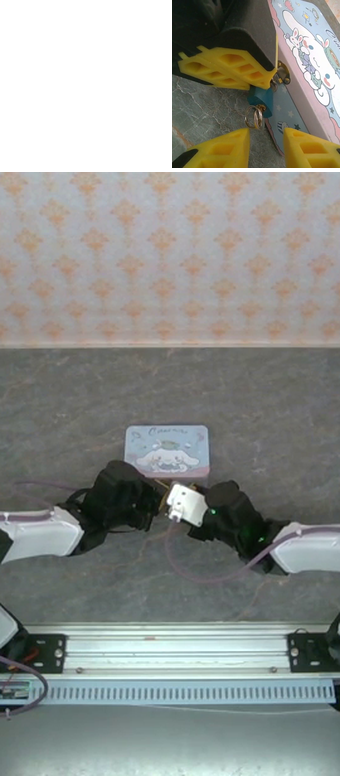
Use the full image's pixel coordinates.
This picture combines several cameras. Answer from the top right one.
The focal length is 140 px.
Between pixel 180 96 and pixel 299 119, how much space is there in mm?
116

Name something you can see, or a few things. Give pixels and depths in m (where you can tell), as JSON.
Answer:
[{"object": "split ring", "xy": [254, 117]}, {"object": "teal-blue padlock", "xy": [261, 98], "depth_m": 0.096}]

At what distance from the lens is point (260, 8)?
6.3 cm

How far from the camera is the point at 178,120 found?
0.131 metres

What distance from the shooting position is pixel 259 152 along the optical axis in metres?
0.153

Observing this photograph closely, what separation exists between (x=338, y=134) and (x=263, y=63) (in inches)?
3.66

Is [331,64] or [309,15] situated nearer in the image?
[331,64]

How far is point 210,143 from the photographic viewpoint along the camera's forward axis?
72 mm

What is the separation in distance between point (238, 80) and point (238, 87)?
0.015 metres

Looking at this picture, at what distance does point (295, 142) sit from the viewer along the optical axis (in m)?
0.070

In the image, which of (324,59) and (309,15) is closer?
(324,59)

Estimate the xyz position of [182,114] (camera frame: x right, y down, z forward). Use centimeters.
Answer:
(-6.9, 2.9, 13.5)

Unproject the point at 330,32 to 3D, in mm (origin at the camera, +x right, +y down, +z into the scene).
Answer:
(104, -72, 183)

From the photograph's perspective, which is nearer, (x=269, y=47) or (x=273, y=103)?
(x=269, y=47)

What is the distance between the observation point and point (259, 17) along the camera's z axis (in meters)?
0.061

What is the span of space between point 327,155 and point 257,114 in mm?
51

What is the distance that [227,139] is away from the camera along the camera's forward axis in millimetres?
76

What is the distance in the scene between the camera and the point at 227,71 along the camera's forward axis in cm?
7.3
